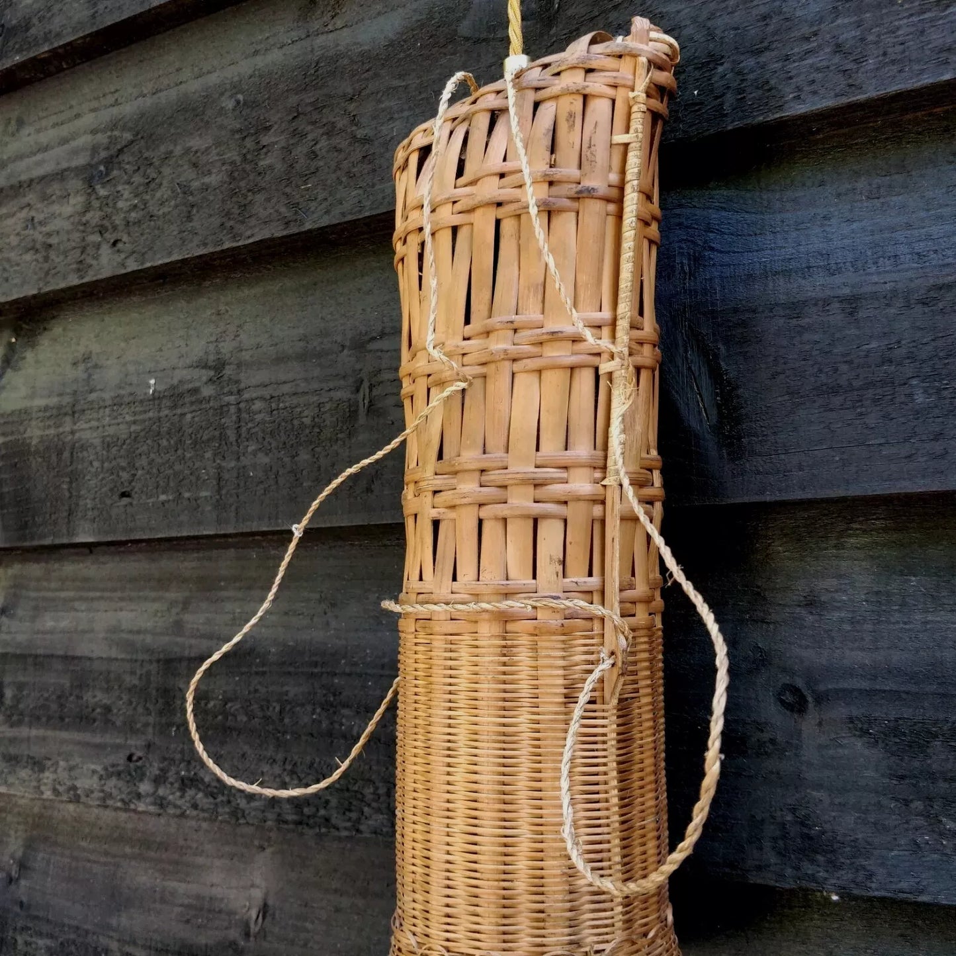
**Question:** What's the camera depth reading for the rope loop on basket at 323,496? Roughly is fine.
**Answer:** Roughly 24 in from the viewpoint.

**Question:** Would you say point 727,292 sits under 35 in away from the camera?
**Answer:** yes

**Question:** Length of the straight line joining the rope loop on basket at 323,496 and point 853,687? Roughly is fine.
**Answer:** Roughly 10 in in a straight line.

**Question:** how far away is point 687,713 from the camera in this shot
Roughly is fine.
**Answer:** 25 in, roughly.

**Question:** Depth of point 610,410 from the viewer? Roughly is fine.
**Answer:** Estimated at 21 in.

**Question:** Let me check the distance from point 687,713 to point 610,410. Roughly is fine.
**Answer:** I'd say 7 in.

**Question:** what depth is point 853,687 at
Roughly is fine.
**Answer:** Close to 24 in.

